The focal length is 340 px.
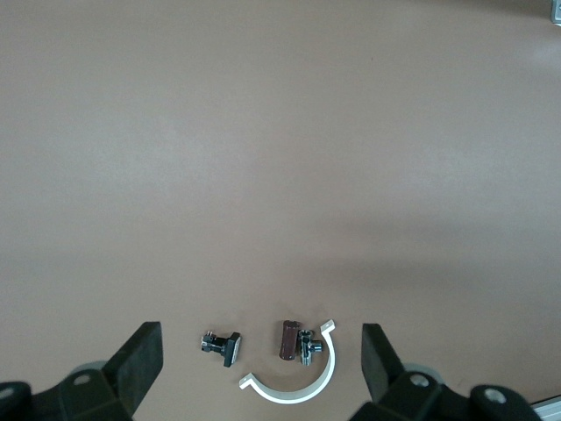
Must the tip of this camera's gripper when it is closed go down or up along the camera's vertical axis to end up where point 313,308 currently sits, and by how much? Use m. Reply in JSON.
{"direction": "down", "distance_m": 0.105}

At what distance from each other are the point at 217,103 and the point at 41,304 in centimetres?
46.7

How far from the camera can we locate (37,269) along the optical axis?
586 millimetres

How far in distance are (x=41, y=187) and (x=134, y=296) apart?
0.244m

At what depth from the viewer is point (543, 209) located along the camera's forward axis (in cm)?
60.0

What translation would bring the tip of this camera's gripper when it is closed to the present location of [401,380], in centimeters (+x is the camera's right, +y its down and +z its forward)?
(4.8, -1.0, -5.8)

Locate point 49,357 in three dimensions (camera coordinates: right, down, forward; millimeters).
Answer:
(-415, 254, 598)

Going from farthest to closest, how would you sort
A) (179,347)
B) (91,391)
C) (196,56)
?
(179,347) > (196,56) > (91,391)

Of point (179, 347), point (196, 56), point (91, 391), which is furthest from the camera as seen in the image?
point (179, 347)

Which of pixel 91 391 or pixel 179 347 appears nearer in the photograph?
pixel 91 391

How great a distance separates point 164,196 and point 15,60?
12.94 inches

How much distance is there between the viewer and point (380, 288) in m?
0.603

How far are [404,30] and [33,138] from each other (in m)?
0.654

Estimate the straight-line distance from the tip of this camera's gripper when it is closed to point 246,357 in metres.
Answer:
0.487

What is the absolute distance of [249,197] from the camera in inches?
23.06

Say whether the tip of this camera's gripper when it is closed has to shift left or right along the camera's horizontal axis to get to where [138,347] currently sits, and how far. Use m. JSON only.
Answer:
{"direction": "left", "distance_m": 0.045}

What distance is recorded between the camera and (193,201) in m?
0.584

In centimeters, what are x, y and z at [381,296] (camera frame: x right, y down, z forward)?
(17.5, 14.7, 60.4)

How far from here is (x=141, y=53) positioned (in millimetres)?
564

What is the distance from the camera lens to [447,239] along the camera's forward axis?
0.600 metres

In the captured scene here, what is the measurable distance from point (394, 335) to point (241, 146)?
0.431m

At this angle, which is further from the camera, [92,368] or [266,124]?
[266,124]

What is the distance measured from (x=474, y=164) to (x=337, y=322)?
1.206 ft

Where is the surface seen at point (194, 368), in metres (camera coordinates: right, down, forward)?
(-0.160, 0.277, 0.606)

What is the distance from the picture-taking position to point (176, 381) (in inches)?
23.92

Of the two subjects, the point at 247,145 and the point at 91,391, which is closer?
the point at 91,391

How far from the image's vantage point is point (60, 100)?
1.856ft
